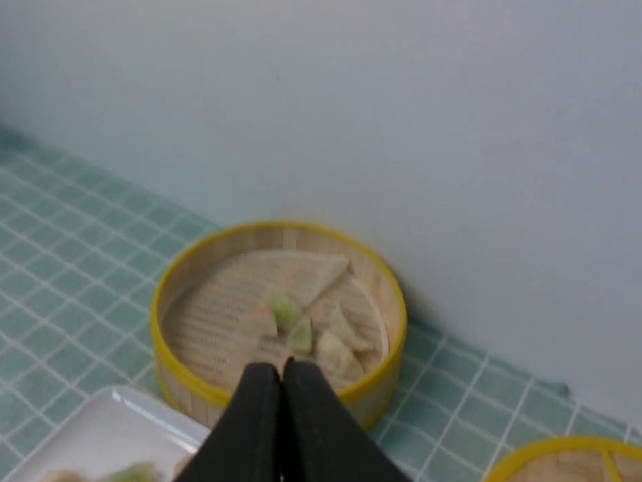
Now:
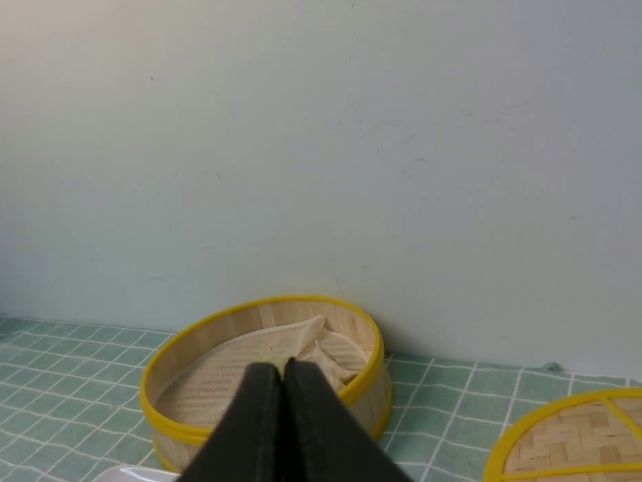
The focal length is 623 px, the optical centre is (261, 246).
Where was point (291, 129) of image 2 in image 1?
[382, 71]
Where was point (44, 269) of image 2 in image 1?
[57, 103]
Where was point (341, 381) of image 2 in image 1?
[353, 354]
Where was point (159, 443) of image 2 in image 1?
[162, 373]
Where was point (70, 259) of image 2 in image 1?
[88, 105]
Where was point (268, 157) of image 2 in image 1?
[344, 90]
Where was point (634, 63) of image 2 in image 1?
out of view
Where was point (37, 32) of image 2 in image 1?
out of view
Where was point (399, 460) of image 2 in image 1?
[393, 456]
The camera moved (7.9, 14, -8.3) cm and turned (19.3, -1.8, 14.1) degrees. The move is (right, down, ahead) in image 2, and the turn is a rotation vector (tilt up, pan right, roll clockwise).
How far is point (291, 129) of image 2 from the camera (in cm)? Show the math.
Same point in image 1: (382, 71)
Lens distortion: small
Without the rotation = (382, 71) rotated by (-19.3, 1.8, -14.1) degrees = (377, 257)
Shift in y = 257 - 129 = 128 px
Pixels from centre = 257 - 246 = 11 px
Depth = (focal length * move down - pixels from centre * move ahead) / shift = (623 * 14 - 11 * (-8.3)) / 128 = (8722 - (-91.3)) / 128 = 8813.3 / 128 = 68.9 cm
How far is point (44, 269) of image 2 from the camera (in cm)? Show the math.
Same point in image 1: (57, 103)
Lens distortion: small
Without the rotation = (57, 103) rotated by (-19.3, 1.8, -14.1) degrees = (77, 365)
Shift in y = 365 - 269 = 96 px
Pixels from centre = 365 - 246 = 119 px
Depth = (focal length * move down - pixels from centre * move ahead) / shift = (623 * 14 - 119 * (-8.3)) / 96 = (8722 - (-987.7)) / 96 = 9709.7 / 96 = 101.1 cm
